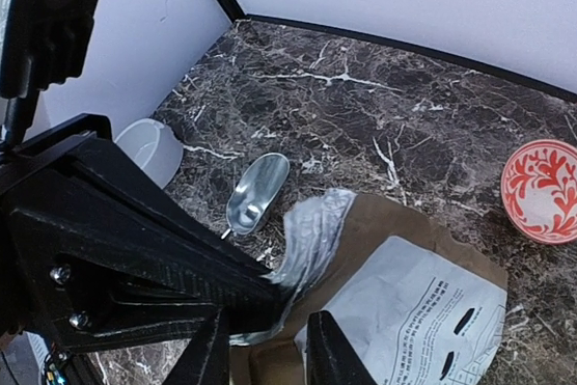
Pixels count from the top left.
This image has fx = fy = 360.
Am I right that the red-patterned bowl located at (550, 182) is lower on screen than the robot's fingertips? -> No.
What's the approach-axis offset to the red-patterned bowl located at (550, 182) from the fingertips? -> Approx. 7.9 inches.
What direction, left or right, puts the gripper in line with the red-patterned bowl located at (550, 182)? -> Right!
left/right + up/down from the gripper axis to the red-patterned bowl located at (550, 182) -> Right: 12.3 inches; down: 3.2 inches.
